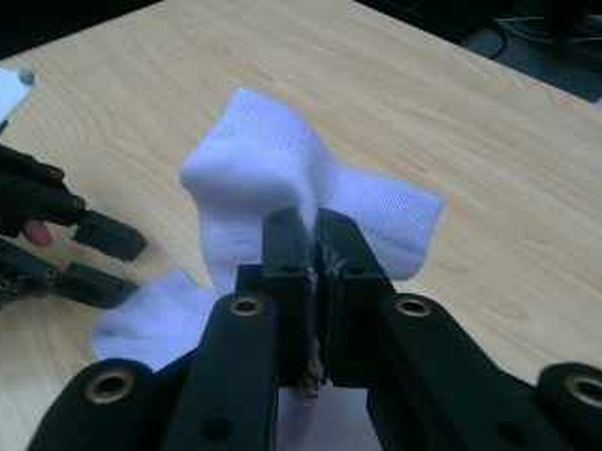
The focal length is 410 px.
Input: Quick one: how much further out is point 292,168 than point 414,327?
Options: 5.5 cm | 2.6 cm
Output: 2.6 cm
Input: Is point 444,348 farther from the camera than point 121,354, or is it the other way around?
Options: point 121,354 | point 444,348
Output: point 121,354
Input: Is it the case that point 25,399 lies farther from the camera than point 132,42?
Options: No | Yes
Output: No
Input: What's the camera's distance to point 126,307?
Options: 12.1 cm | 48.8 cm | 24.3 cm
Output: 24.3 cm
Input: Measure the straight-line distance from point 292,168 to point 25,399.
Options: 22.3 cm | 32.5 cm
Output: 22.3 cm
Input: How far apart, point to point, are point 126,307 and point 121,354?
Options: 3.0 cm | 2.0 cm
Output: 3.0 cm
